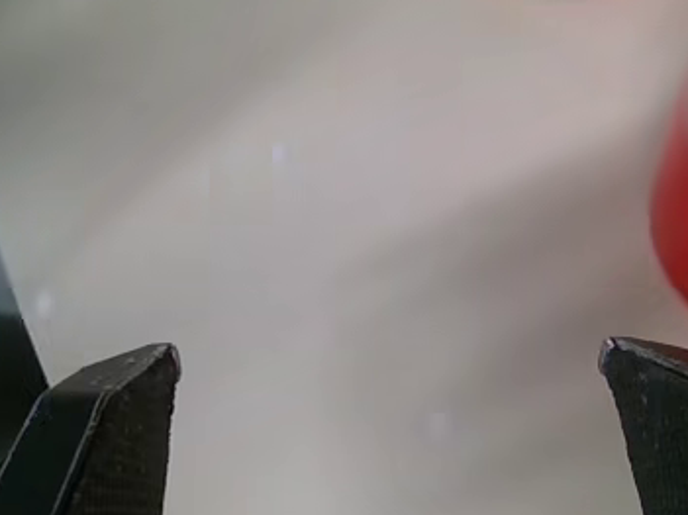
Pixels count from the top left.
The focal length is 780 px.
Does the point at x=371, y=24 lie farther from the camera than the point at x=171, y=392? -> yep
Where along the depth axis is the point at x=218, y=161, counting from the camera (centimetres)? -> 24.9
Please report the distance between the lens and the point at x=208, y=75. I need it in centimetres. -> 26.6
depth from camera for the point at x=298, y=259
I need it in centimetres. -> 22.6
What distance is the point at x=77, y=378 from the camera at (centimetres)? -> 8.4
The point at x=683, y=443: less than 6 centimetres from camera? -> nope
